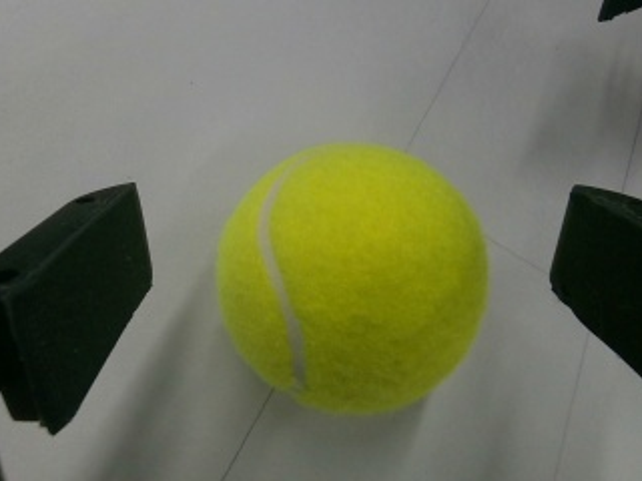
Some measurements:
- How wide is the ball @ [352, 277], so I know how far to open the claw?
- I'd say 59 mm.
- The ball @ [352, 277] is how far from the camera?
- 81 mm from the camera.
